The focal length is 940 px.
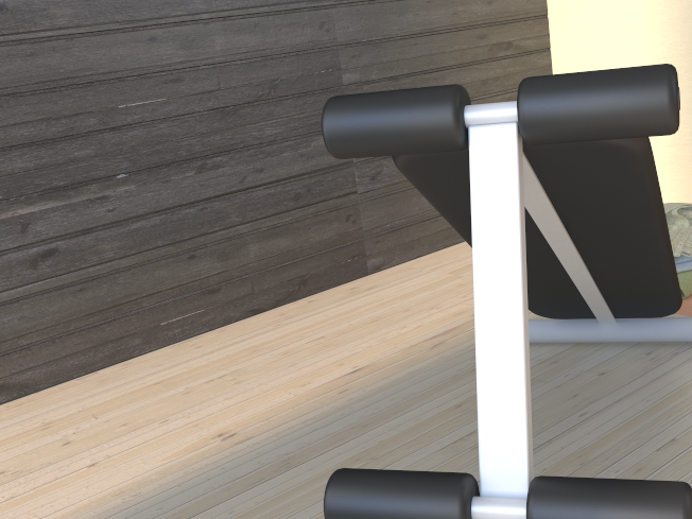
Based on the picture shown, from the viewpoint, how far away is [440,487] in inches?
43.9

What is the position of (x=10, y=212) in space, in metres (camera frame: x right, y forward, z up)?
(-0.84, 2.41, 0.12)

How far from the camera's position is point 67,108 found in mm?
2472

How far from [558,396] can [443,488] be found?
0.97 metres

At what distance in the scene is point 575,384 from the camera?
2.07 m

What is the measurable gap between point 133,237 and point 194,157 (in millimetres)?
290

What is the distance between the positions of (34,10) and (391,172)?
4.14ft

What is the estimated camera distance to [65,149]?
2.48m

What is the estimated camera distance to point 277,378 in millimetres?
2362

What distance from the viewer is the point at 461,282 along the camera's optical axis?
2942mm

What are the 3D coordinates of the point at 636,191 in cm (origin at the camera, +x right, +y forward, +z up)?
(42, 133, 10)

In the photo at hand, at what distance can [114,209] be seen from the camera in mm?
2582

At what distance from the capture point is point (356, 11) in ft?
9.88

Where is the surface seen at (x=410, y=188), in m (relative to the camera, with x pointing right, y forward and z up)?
(0.22, 3.25, 0.25)

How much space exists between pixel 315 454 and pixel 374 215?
4.47ft

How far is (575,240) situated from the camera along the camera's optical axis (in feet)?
5.24

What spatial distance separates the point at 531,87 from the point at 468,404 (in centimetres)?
108

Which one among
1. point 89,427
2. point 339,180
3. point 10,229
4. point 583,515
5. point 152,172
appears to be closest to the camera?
point 583,515

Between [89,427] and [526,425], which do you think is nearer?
[526,425]

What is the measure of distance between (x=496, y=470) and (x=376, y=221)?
6.78ft

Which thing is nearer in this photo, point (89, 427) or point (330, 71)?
point (89, 427)

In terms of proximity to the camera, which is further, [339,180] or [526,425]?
[339,180]

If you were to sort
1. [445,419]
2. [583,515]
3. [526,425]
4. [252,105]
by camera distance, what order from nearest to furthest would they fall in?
[583,515] < [526,425] < [445,419] < [252,105]
